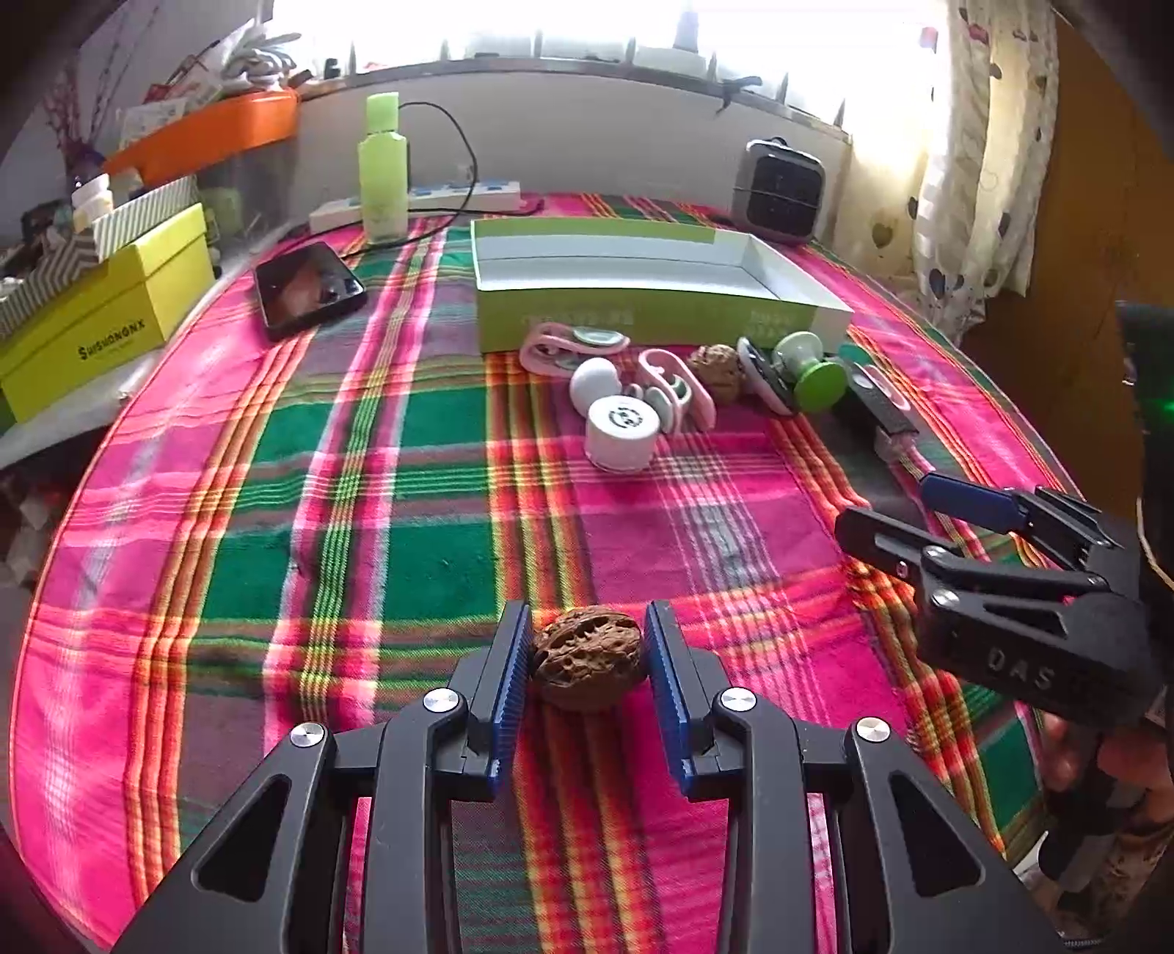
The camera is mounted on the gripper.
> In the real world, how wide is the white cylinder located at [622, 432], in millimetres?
28 millimetres
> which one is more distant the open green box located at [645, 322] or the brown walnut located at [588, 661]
the open green box
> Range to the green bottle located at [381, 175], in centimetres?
30.1 centimetres
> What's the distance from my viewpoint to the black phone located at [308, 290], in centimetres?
25.3 centimetres
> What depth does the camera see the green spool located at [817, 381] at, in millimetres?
201 millimetres
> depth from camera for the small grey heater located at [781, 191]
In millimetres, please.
423 millimetres
